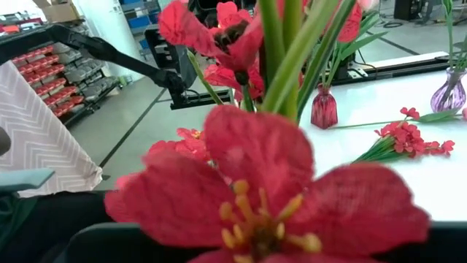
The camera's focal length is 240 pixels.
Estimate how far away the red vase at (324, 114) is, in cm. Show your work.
Physical span ~ 10.6 cm
Endpoints: (323, 129), (327, 88)
Span in the image = sqrt((327 - 323)**2 + (129 - 88)**2) = 41 px
Distance = focal length * physical span / span in the image = 240 * 10.6 / 41 = 62.0 cm
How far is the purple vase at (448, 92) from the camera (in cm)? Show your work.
Physical span ~ 9.4 cm
Endpoints: (448, 110), (449, 69)
Span in the image = sqrt((449 - 448)**2 + (110 - 69)**2) = 41 px
Distance = focal length * physical span / span in the image = 240 * 9.4 / 41 = 55.0 cm
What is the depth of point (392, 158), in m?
0.48
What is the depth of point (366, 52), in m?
3.42
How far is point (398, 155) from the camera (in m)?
0.48
